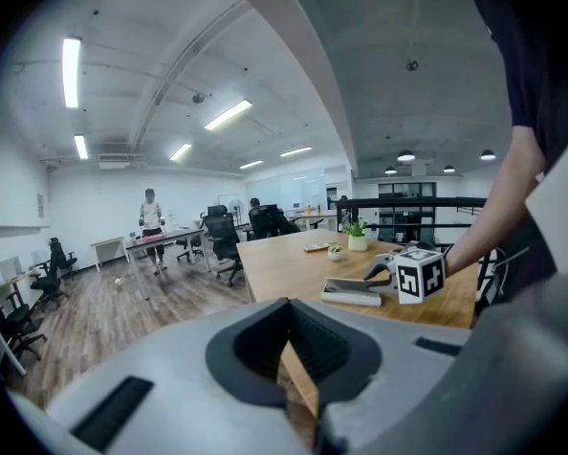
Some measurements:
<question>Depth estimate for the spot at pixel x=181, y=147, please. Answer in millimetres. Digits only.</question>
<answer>2996</answer>
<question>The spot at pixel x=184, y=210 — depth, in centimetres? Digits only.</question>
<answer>471.0</answer>
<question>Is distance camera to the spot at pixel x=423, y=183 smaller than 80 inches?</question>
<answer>No</answer>
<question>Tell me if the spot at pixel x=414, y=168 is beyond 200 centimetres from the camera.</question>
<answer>Yes</answer>
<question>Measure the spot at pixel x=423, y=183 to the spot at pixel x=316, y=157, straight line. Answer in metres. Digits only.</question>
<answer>5.257</answer>
